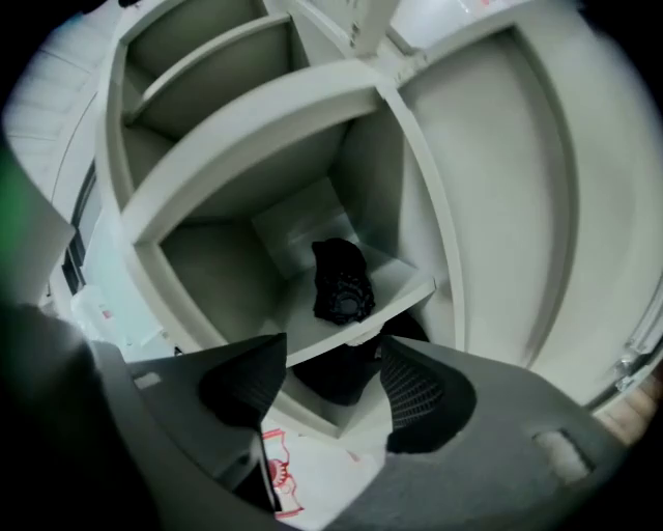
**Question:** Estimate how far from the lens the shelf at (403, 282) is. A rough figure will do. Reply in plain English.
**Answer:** In this image, the depth of the shelf at (403, 282) is roughly 208 mm.

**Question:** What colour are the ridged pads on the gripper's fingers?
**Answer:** Black

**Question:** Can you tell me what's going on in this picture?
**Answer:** A gripper with two dark-padded fingers is in front of a pale cabinet with open compartments, where a black item sits on a shelf and more dark material is visible just below it.

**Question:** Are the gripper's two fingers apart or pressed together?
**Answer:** Apart

